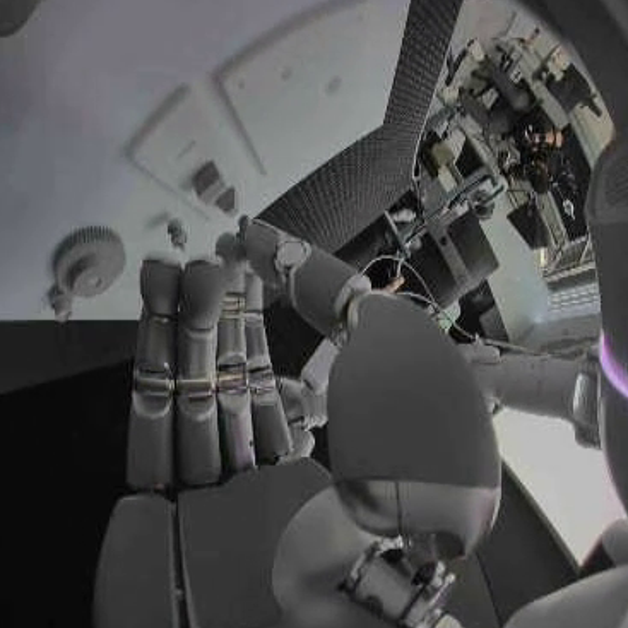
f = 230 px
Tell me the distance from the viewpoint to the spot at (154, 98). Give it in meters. Somewhere near 0.089 m.
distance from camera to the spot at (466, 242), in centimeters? 112.6 cm from the camera.
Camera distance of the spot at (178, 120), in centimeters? Roughly 11.1 cm from the viewpoint.
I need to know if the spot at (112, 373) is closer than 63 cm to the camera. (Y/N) Y
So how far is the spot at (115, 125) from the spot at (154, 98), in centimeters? My estimate is 2.6 cm.
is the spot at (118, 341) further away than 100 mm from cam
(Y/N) Y
